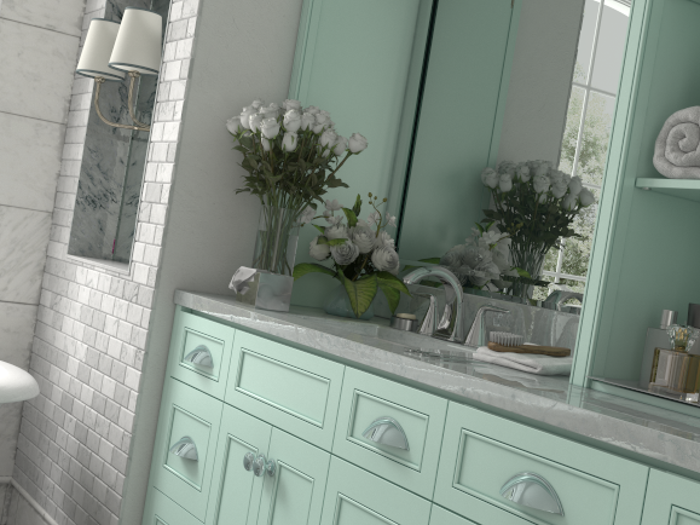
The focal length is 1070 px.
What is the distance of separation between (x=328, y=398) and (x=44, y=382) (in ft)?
6.59

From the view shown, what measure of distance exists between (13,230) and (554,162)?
232 cm

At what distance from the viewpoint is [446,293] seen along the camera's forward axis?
3064 millimetres

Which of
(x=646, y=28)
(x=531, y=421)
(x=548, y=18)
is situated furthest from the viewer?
(x=548, y=18)

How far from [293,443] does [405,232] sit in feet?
3.81

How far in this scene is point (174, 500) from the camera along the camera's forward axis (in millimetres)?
3221

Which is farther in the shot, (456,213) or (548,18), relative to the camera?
(456,213)

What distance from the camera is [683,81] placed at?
232 centimetres

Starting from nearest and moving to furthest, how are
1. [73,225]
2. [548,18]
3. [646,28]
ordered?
1. [646,28]
2. [548,18]
3. [73,225]

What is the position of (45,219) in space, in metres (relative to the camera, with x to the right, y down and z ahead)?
(-1.25, -0.18, 4.38)

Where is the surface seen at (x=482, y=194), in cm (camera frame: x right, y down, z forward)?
(41, -21, 332)

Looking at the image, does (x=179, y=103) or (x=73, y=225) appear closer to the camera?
(x=179, y=103)

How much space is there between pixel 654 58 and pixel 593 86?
71cm

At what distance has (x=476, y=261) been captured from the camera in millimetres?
3301

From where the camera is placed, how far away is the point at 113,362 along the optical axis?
3.59 meters

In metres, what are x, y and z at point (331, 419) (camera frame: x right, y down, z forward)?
(-0.04, 0.37, 2.54)

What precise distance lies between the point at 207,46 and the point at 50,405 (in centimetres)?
159

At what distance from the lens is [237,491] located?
114 inches

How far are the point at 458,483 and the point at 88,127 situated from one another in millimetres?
2563

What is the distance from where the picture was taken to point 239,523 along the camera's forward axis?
2.87 metres

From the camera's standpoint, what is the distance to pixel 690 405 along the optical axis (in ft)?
6.68

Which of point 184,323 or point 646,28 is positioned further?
point 184,323

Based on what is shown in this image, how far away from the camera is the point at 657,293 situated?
2338 mm
